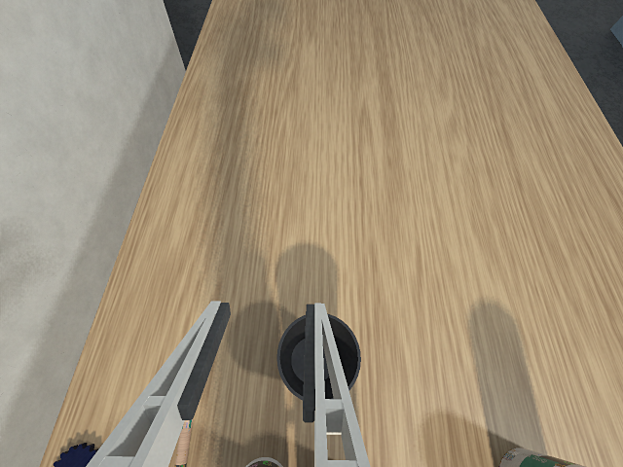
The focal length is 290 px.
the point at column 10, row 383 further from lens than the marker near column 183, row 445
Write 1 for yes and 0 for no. 1
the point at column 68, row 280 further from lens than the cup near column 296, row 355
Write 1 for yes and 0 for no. 1
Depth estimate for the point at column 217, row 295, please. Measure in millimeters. 382 mm
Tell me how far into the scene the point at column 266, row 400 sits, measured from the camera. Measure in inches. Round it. 13 in
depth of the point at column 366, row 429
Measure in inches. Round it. 13 in
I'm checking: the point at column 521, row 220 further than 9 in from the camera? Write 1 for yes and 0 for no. 1
